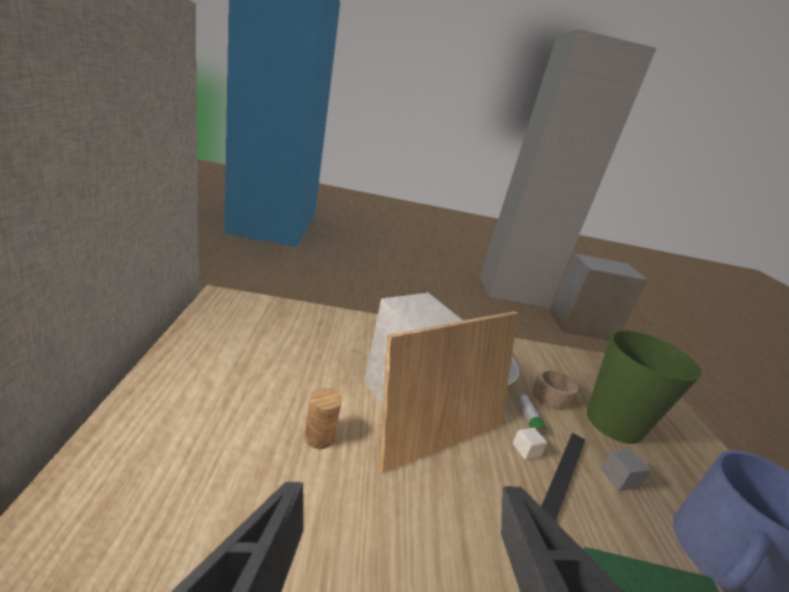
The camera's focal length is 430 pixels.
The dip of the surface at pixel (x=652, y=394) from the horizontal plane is 82 deg.
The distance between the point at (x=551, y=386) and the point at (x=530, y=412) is 49 mm.
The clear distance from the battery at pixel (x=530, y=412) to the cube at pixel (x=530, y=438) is 11 mm.
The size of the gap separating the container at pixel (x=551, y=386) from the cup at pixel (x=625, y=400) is 16 mm.
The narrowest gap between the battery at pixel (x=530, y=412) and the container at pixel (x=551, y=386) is 19 mm.
